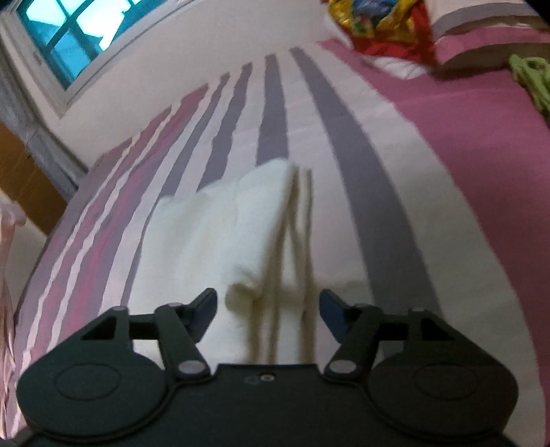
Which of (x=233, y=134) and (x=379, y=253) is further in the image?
(x=233, y=134)

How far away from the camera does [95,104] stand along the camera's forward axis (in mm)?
943

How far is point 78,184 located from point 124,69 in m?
0.698

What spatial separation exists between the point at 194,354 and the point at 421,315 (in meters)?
0.076

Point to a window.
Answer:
(65,38)

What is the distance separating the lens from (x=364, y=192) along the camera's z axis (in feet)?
0.754

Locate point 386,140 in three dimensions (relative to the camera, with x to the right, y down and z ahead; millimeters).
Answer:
(137, -108, 262)

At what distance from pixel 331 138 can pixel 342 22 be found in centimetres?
39.7

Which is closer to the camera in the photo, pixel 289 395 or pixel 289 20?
pixel 289 395

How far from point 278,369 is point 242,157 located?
348 mm

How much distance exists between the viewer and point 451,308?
13.4cm

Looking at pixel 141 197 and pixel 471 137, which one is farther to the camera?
pixel 141 197

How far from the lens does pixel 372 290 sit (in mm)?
170

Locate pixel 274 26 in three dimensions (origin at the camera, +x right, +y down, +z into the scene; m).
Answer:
(0.023, -0.817, 0.769)

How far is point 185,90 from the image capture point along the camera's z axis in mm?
970

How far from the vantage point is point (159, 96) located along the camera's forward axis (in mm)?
972

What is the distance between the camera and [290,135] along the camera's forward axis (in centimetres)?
35.2

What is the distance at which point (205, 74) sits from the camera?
3.026 feet
